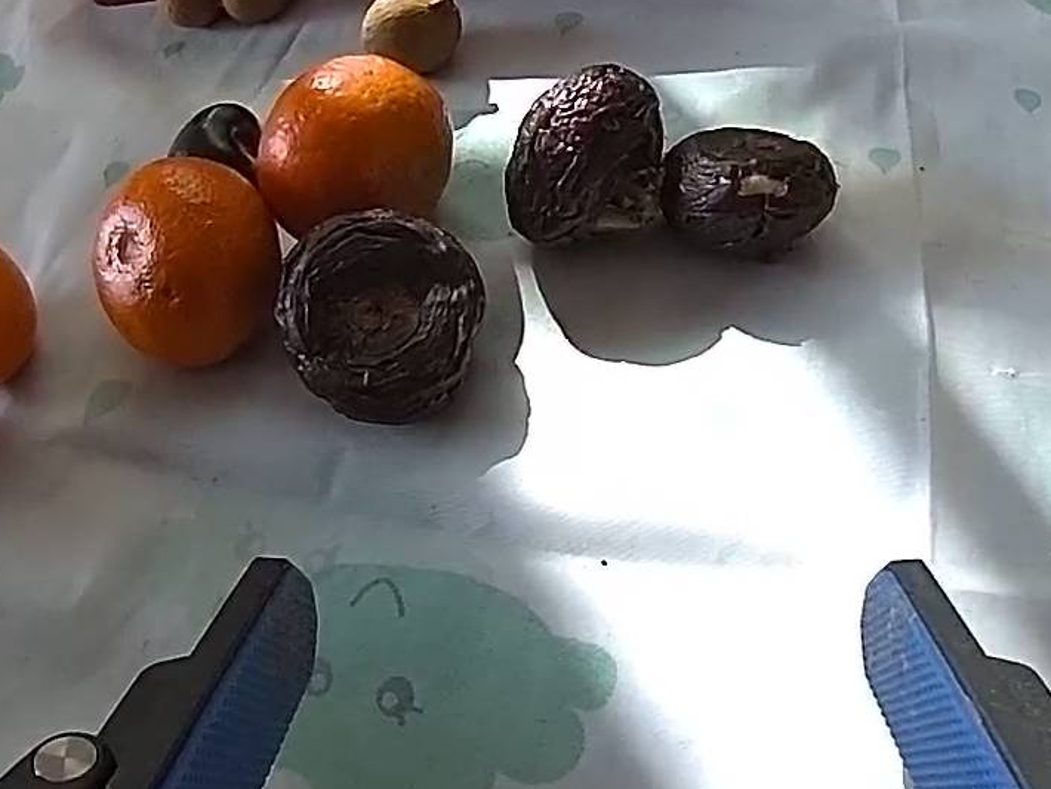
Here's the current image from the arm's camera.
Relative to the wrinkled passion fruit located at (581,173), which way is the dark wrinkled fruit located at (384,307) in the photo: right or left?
left
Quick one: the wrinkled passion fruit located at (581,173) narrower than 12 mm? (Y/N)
N
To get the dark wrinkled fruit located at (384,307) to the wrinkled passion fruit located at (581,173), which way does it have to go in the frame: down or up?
up
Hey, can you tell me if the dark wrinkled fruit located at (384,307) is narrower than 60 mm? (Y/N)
Y
